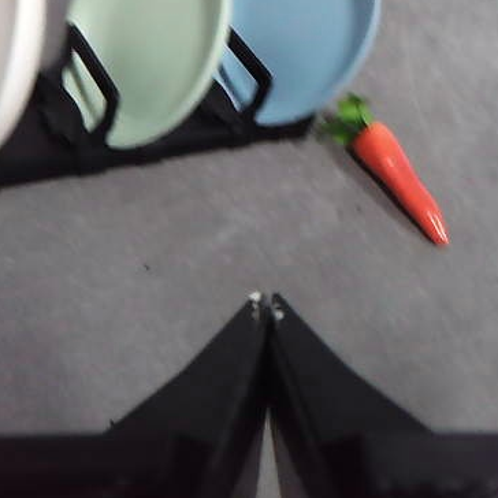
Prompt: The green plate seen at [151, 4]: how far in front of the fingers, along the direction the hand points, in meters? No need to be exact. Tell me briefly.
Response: About 0.43 metres, forward only.

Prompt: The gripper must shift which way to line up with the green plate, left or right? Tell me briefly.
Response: Going by the photo, left.

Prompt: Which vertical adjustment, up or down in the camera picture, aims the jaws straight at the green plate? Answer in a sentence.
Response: It has to go up to point at the green plate.

